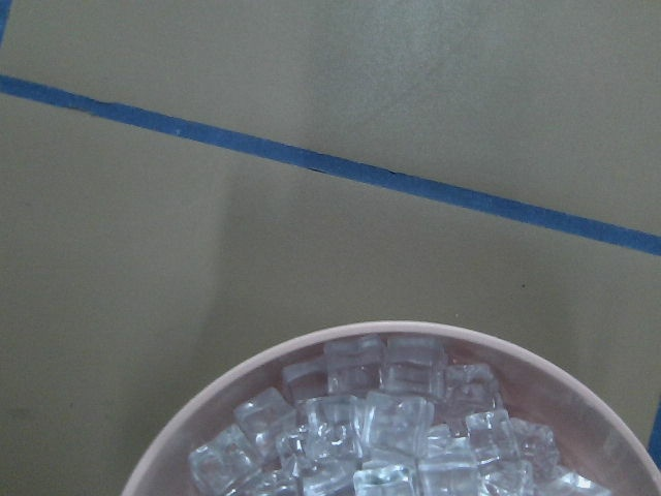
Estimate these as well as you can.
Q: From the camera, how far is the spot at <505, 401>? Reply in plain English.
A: The spot at <505, 401> sits about 20.5 cm away.
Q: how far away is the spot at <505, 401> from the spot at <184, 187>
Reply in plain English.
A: It comes to 19.2 cm.
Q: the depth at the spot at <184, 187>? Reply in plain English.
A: About 26.0 cm from the camera.
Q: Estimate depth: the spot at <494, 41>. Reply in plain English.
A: Roughly 25.8 cm.
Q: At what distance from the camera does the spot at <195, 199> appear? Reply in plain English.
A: Roughly 26.0 cm.
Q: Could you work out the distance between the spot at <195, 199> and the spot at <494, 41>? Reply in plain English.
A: approx 18.3 cm
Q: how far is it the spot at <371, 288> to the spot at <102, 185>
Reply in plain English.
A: approx 15.7 cm
